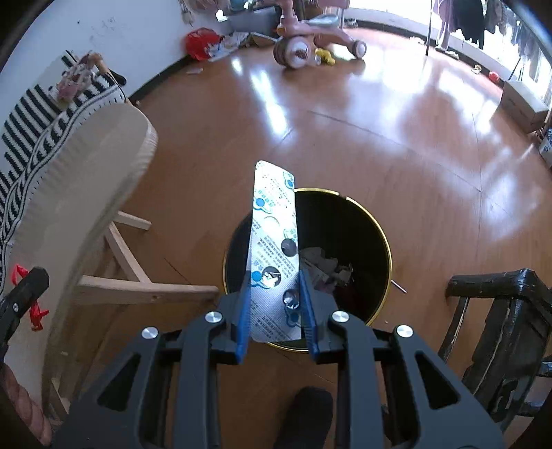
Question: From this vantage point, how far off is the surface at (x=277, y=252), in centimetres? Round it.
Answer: Approximately 12 centimetres.

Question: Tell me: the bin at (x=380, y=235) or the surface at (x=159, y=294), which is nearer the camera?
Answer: The bin at (x=380, y=235).

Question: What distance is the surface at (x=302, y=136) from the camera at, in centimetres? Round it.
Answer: I'd estimate 74 centimetres.

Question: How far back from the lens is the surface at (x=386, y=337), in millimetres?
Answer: The camera is 69 millimetres from the surface at (x=386, y=337).

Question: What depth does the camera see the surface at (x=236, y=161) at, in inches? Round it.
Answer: The camera is 29 inches from the surface at (x=236, y=161).

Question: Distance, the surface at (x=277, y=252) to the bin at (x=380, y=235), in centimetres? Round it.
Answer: Just about 22 centimetres.

